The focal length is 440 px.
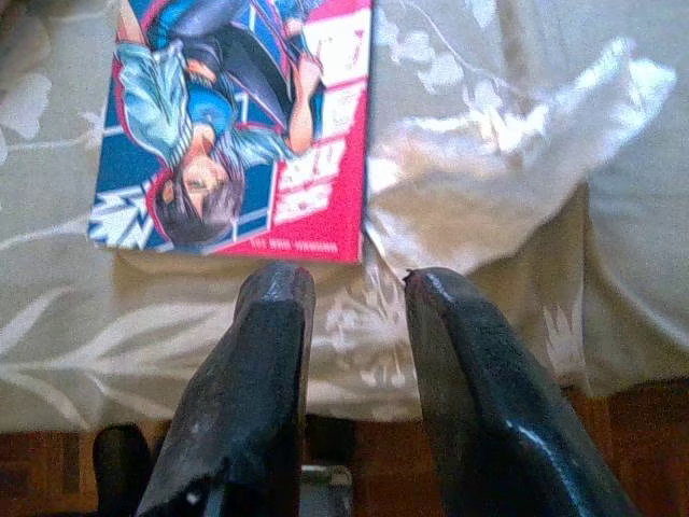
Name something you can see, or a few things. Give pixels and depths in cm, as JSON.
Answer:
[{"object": "book", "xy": [236, 117], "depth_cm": 26.6}]

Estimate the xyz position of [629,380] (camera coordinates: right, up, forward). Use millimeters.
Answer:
(184, -80, 281)

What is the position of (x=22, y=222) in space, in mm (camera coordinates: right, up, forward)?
(-202, 22, 269)

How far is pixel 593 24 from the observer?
27.8cm

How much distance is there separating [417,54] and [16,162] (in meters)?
0.263

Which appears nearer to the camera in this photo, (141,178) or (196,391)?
(196,391)

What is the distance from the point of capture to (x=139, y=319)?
0.273 meters

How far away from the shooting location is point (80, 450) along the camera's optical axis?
2.367 feet

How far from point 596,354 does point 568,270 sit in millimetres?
58

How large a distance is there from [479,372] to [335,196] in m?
0.208

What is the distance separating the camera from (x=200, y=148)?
0.264m

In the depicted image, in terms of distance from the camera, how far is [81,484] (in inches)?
28.08

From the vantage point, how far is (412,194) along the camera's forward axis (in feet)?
0.862

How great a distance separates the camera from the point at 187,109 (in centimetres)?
26.5

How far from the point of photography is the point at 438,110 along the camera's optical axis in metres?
0.269

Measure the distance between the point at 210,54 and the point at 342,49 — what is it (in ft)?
0.272
